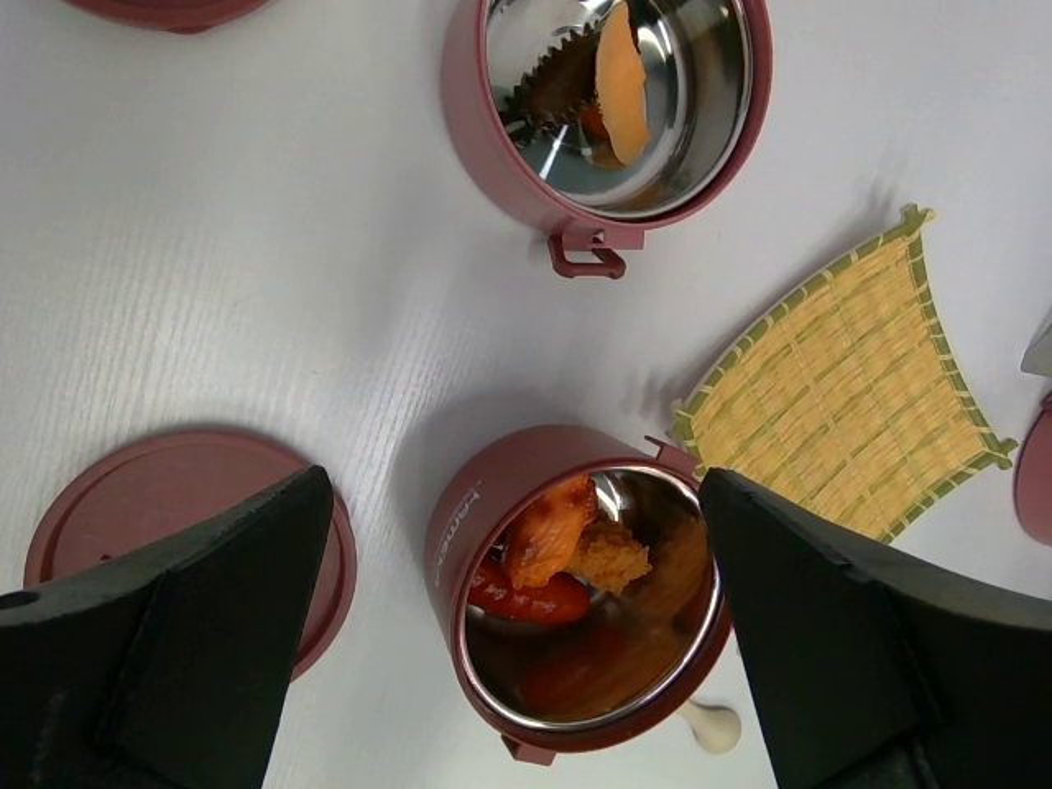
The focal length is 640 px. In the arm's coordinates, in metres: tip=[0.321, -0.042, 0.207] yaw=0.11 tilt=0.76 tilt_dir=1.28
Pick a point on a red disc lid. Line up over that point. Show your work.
Red disc lid: at (158, 485)
Where the gripper would land: (391, 373)
Gap right in the picture ≈ -0.111 m
Gap up in the picture ≈ -0.048 m
Picture right, in the arm's axes = (cos(yaw), sin(yaw)) = (cos(0.11), sin(0.11)) = (0.994, 0.110)
Picture up, in the arm's axes = (-sin(yaw), cos(yaw)) = (-0.110, 0.994)
Move = gap right × picture right + gap up × picture up = -0.111 × (0.994, 0.110) + (-0.048) × (-0.110, 0.994) = (-0.105, -0.060) m
Goal = tip + move = (0.321, -0.042) + (-0.105, -0.060) = (0.216, -0.102) m
Distance to move = √((-0.105)² + (-0.060)²) = 0.121 m
Lined up before the move (within 0.02 m)? 0.121 ≥ 0.02, so no
